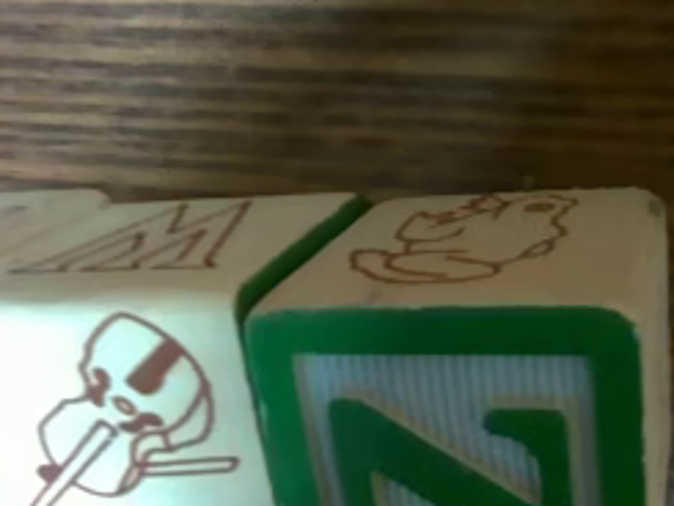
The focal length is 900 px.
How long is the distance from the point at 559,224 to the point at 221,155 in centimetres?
4.0

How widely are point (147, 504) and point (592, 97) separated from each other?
0.180 ft

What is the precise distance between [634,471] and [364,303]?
0.02 meters

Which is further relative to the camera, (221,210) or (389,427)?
(221,210)

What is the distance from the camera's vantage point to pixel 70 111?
0.347 ft

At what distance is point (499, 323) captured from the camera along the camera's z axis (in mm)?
62

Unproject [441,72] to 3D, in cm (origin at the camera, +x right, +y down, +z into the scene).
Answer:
(1.1, -1.8, 8.9)

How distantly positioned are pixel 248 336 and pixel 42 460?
25 mm

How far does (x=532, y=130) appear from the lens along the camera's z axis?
8.7cm

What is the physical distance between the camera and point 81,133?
0.11 m

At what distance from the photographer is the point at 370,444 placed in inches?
2.74

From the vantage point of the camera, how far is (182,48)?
0.10 metres

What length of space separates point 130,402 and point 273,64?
3.8 cm

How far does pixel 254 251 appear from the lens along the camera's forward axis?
0.08 metres

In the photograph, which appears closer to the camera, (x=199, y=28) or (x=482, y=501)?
(x=482, y=501)

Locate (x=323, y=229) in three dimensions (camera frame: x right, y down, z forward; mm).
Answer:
(-1, -2, 85)

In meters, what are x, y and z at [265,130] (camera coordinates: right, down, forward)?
(-0.007, -0.013, 0.098)

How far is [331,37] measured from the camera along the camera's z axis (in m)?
0.09

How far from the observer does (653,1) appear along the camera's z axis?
7.9 centimetres

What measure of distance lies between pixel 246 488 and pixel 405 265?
23 millimetres

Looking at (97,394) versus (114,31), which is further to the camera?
(114,31)
